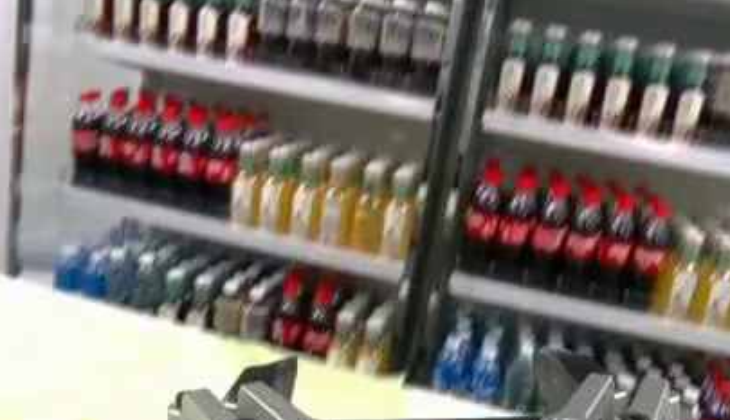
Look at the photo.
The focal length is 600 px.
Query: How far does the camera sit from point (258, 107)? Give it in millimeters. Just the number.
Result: 1141
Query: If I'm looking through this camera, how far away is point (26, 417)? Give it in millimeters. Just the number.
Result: 376
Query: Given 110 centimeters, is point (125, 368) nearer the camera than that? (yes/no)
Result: yes
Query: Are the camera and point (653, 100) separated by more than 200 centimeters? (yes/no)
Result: no
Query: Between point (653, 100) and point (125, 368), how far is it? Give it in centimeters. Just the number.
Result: 77.9
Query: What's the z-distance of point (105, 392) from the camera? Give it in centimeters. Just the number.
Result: 40.8
